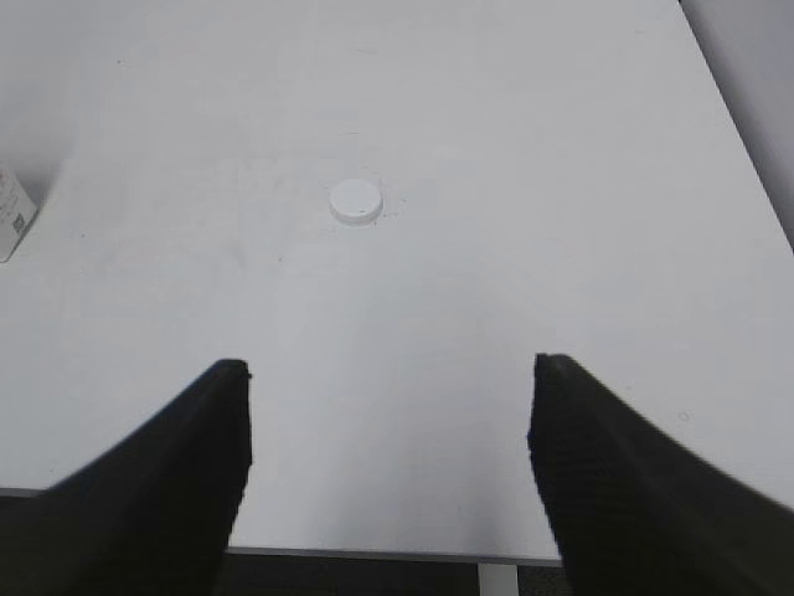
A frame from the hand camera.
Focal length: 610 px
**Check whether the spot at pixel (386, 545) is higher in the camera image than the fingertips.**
no

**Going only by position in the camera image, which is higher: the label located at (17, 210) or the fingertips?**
the label located at (17, 210)

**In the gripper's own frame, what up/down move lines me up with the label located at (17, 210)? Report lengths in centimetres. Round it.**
7 cm down

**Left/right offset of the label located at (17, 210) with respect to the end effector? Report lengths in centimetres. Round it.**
26 cm to the left

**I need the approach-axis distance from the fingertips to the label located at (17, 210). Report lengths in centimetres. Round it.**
33 cm

